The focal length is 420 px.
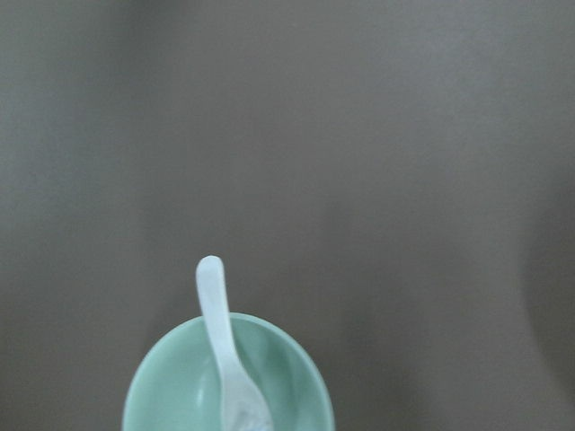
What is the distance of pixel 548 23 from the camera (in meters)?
0.303

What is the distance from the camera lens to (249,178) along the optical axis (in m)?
0.338

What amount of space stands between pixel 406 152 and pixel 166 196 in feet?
0.655

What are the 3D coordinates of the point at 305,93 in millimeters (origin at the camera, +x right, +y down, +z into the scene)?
(14, -99, 341)

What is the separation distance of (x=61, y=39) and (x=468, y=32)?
0.388m

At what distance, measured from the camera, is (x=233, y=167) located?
0.344m

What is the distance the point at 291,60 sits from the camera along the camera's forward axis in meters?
0.351

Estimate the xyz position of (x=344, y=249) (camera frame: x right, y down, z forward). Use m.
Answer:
(0.041, 0.026, 0.307)

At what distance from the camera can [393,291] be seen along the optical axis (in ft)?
0.959

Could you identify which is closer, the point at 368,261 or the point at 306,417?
the point at 306,417

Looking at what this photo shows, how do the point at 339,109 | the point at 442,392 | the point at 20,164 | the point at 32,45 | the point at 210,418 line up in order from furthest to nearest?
the point at 32,45 > the point at 20,164 > the point at 339,109 > the point at 210,418 > the point at 442,392

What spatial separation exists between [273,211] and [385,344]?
0.128 meters

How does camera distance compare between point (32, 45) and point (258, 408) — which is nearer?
point (258, 408)

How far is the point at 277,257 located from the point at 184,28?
0.235m

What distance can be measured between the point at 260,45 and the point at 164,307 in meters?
0.236

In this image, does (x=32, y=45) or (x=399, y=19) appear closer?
(x=399, y=19)

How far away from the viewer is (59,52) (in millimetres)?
422

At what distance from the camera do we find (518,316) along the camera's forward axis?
0.269 meters

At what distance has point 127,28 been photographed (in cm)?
40.5

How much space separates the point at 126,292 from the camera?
34.5cm

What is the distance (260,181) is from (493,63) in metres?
0.196

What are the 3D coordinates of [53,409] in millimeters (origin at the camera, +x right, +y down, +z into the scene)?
(-194, 161, 341)

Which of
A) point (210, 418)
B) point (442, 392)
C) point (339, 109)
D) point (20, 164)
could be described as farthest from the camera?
point (20, 164)
